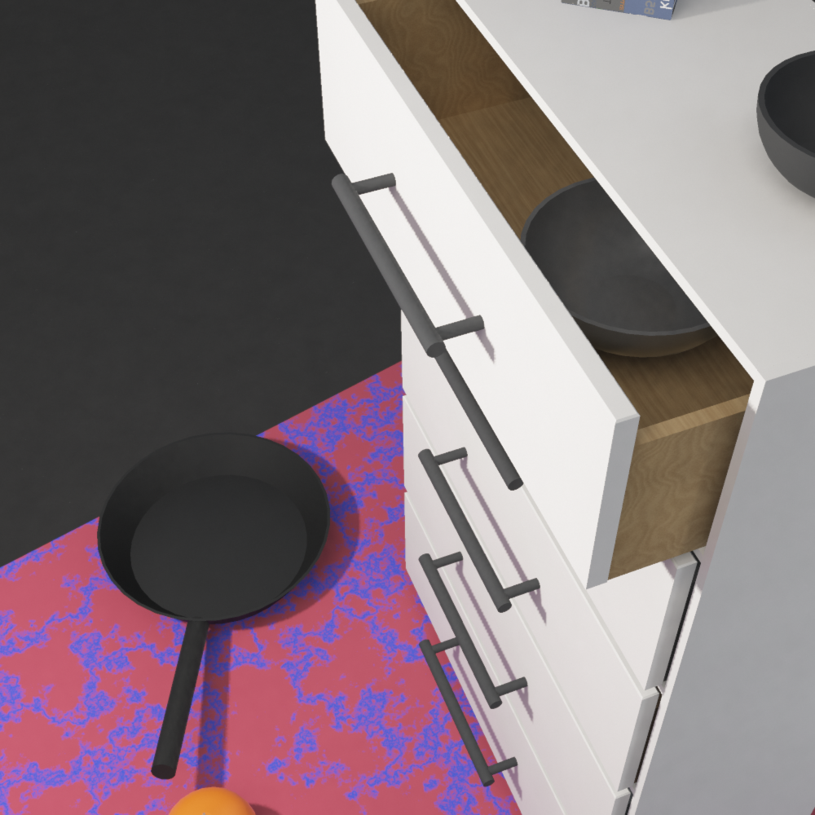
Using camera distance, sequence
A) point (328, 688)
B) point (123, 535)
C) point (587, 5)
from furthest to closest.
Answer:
point (123, 535) → point (328, 688) → point (587, 5)

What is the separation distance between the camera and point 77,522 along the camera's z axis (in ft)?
7.070

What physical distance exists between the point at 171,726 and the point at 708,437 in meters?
0.706

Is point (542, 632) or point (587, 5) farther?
point (542, 632)

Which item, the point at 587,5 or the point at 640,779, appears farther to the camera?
the point at 640,779

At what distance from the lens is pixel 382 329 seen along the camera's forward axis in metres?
2.454

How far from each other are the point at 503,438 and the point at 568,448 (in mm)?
94

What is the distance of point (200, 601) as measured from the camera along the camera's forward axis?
1287 mm

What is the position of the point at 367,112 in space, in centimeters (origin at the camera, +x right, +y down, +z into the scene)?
(-2.4, -17.7, 75.8)

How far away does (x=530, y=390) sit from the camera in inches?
24.53

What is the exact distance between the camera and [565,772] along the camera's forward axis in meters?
0.959

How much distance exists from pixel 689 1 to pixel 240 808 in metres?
0.739

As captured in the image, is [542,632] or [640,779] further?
[542,632]

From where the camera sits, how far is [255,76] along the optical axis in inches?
118.94

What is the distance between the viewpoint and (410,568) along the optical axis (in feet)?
4.219

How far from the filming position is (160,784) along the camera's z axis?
3.813 ft

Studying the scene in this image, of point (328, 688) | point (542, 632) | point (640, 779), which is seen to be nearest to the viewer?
point (640, 779)

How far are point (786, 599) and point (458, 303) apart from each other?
247 millimetres

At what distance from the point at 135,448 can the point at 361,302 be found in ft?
1.781

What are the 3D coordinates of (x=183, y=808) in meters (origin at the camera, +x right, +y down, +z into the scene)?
(-0.190, 0.341, 1.072)

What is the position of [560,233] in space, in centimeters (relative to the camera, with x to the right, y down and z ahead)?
(9.3, -10.6, 76.9)

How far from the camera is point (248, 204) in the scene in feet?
8.876

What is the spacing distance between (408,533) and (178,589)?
0.823 feet
